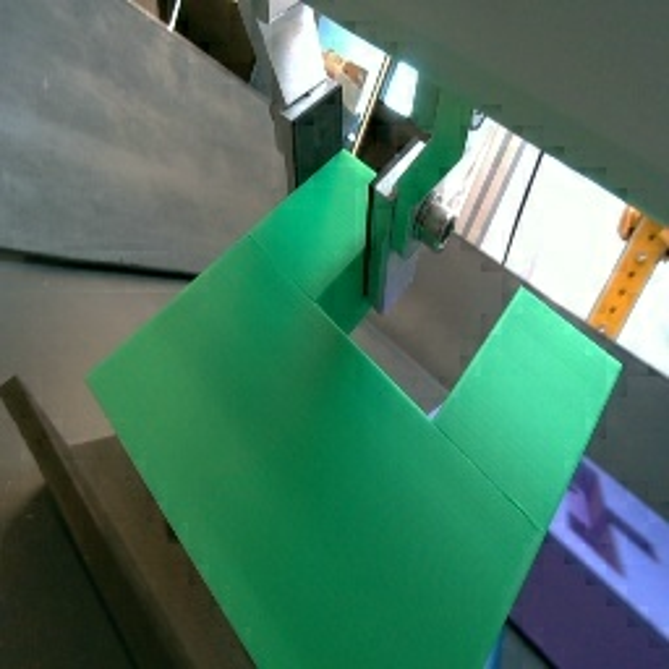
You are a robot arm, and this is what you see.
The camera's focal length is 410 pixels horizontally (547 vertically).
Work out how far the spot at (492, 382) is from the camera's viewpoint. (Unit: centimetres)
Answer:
10.3
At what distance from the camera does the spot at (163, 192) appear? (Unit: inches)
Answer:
14.9
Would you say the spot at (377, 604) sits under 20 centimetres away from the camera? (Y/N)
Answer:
Y
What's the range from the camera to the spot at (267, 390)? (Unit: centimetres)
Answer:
10.2
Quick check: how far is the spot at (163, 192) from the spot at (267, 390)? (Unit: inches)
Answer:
12.9
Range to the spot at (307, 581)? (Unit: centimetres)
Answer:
8.3
